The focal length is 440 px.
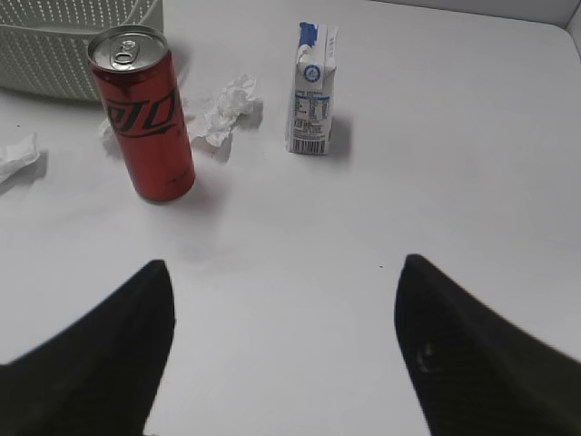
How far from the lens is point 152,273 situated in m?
0.11

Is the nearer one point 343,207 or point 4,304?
point 4,304

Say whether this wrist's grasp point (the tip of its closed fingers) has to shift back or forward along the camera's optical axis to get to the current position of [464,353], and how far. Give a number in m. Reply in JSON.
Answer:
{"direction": "back", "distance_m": 0.039}

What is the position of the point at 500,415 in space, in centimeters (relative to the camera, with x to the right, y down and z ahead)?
(3.2, 3.3, 6.9)

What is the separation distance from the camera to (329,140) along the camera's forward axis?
45.5cm

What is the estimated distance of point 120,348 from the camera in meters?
0.09

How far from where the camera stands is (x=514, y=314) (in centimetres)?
34.2

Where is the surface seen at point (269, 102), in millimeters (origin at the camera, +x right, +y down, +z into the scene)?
(-26, -109, 489)

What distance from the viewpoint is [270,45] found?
558 mm

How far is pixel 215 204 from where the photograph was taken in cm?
39.5

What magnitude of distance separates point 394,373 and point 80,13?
540 mm

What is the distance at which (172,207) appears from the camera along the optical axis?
0.39 m

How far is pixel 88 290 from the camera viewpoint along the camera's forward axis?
1.107 feet

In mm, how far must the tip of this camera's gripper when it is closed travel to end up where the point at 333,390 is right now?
207

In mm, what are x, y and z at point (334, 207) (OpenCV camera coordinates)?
(38, 6, 400)

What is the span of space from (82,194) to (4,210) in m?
0.06

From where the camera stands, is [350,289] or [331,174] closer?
[350,289]

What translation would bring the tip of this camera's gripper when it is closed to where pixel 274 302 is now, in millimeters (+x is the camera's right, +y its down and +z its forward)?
(-12, 52, 217)

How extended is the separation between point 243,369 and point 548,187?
329 millimetres

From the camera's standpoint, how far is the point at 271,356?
31.2 centimetres

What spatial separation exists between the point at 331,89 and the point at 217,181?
0.436 feet

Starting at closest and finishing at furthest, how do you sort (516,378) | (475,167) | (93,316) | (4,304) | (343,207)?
(516,378), (93,316), (4,304), (343,207), (475,167)

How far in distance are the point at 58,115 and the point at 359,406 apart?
15.57 inches

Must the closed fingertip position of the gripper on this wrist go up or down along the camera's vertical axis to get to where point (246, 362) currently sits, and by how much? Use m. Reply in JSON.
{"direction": "down", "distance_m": 0.086}

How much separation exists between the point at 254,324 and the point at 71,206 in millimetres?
193

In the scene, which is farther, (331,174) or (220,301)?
(331,174)

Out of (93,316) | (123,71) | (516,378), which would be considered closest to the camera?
(516,378)
